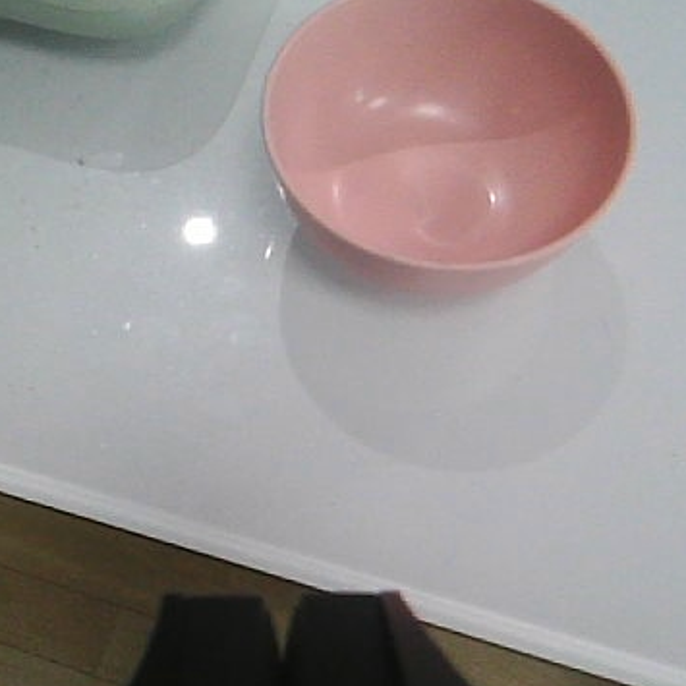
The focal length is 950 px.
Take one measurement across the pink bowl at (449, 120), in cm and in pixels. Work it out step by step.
Actual size ≈ 13.3 cm
Opposite edges: (263, 127), (632, 127)
Size in the image = 632 − 263 = 369 px
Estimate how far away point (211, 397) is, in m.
0.366
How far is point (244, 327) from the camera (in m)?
0.379
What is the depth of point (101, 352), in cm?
37.3
